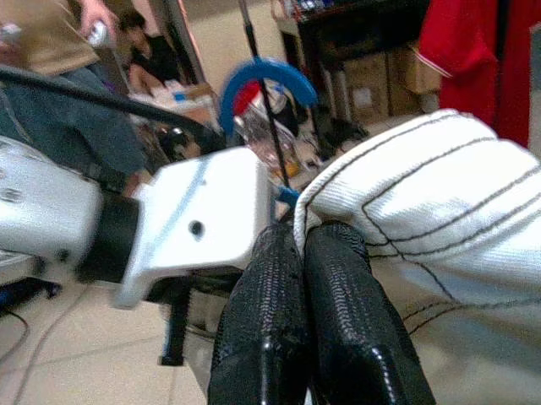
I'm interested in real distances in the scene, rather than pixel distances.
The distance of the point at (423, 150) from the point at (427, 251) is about one inch.
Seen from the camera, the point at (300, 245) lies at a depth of three inches.
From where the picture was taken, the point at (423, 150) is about three inches away.
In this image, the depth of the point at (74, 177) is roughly six inches.
